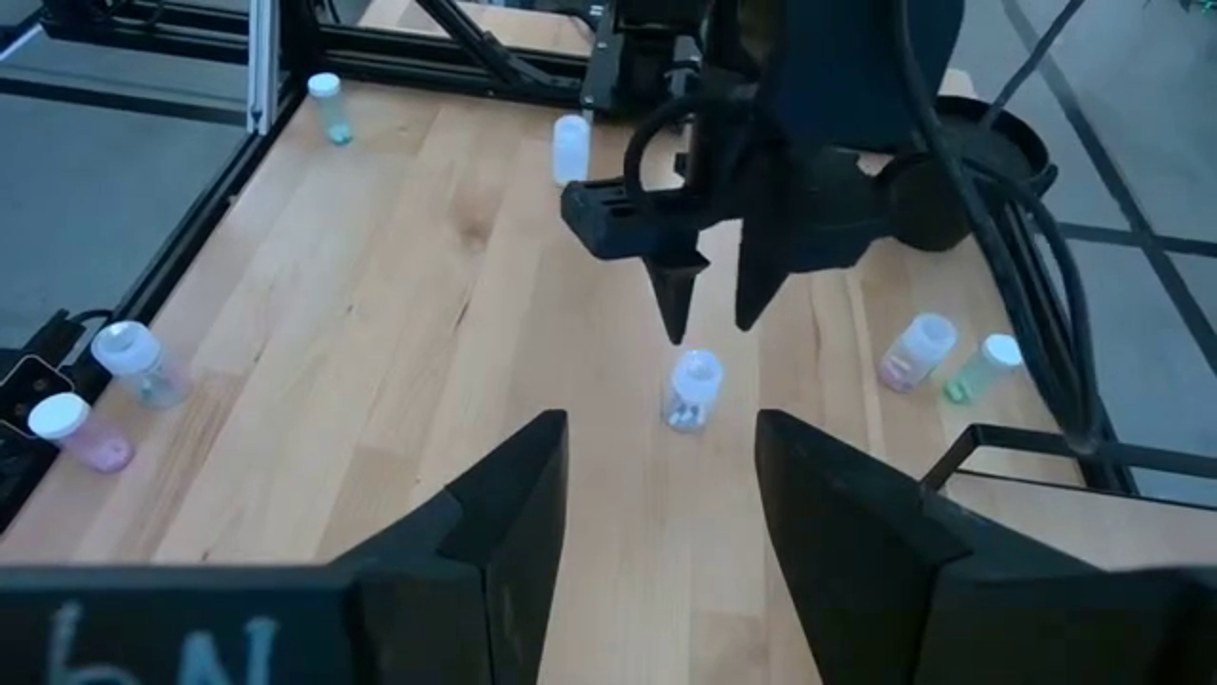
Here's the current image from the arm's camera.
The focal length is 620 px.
[INFO] the small medicine bottle near 128,351 width estimate: 3 cm
[INFO] the small medicine bottle near 128,351 end-to-end length: 7 cm
